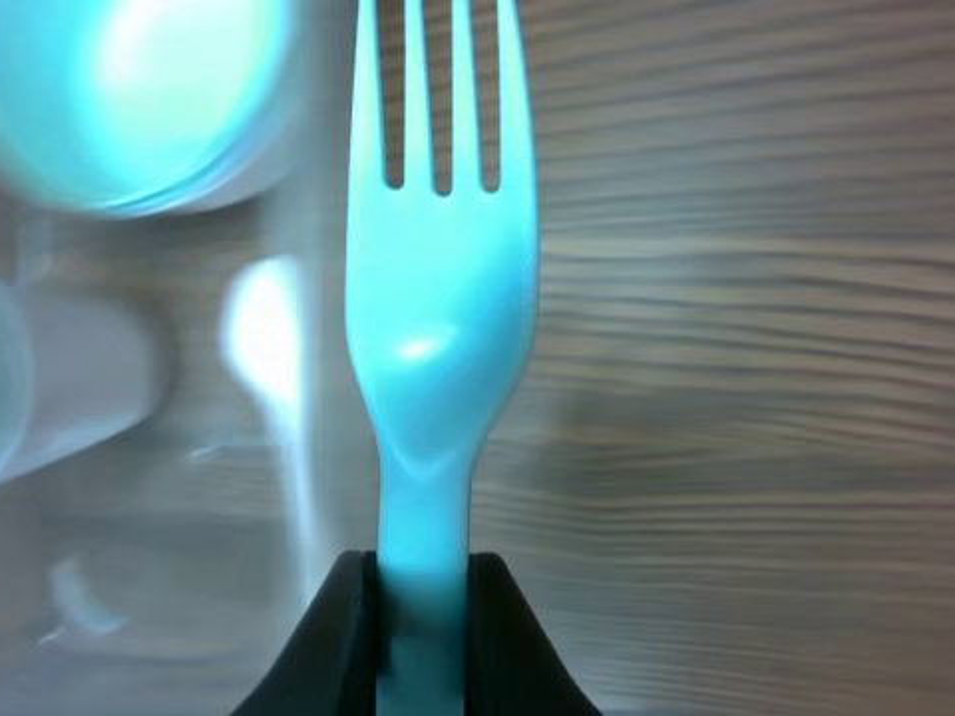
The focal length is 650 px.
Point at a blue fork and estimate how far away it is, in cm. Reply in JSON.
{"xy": [444, 249], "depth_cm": 8.8}
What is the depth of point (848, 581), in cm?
20.9
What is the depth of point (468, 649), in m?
0.080
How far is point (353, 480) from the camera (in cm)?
25.1
